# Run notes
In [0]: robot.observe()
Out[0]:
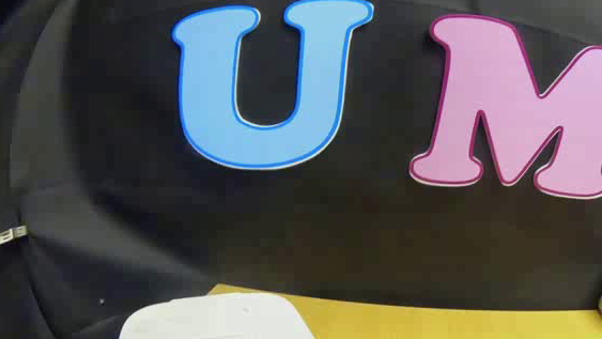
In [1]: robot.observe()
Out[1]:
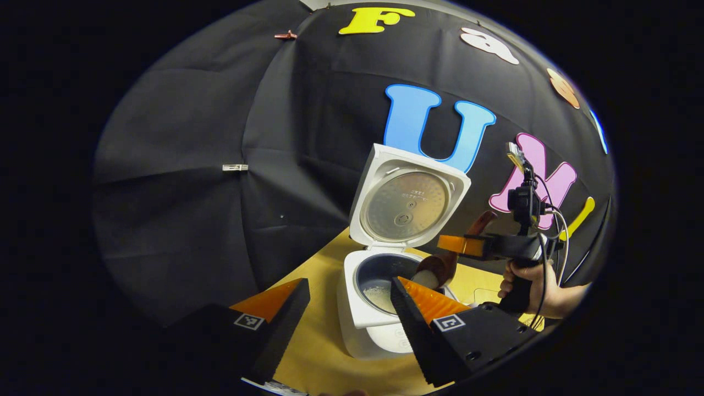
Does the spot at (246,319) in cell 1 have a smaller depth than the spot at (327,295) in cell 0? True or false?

True.

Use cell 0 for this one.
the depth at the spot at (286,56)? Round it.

0.52 m.

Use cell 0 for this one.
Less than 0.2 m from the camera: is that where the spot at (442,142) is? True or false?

False.

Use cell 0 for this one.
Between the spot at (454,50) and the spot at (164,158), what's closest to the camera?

The spot at (454,50).

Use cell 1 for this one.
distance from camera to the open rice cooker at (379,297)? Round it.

0.38 m.

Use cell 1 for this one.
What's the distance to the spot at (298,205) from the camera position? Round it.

0.73 m.

